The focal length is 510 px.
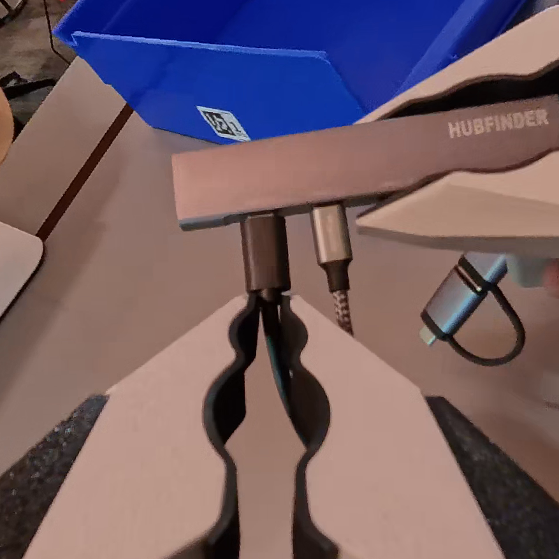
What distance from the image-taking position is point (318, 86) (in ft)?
0.893

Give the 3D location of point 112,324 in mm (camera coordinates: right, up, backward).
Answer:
(-123, -36, -370)

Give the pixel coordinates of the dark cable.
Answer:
[280,377]

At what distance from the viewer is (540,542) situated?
6.6 cm

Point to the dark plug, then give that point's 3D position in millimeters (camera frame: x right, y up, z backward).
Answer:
(264, 248), at (-4, 7, -142)

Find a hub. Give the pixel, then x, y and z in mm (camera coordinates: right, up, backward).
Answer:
(316, 179), at (9, 25, -143)

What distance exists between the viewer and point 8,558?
0.062m

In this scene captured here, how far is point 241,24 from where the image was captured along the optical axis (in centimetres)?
51.6

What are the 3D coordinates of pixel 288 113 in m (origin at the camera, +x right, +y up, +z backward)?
(0.004, 0.092, -0.316)

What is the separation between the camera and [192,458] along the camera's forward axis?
7.9cm

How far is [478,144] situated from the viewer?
14.2cm

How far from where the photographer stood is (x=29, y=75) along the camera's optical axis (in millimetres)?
2756

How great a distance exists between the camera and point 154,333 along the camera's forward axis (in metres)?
0.346
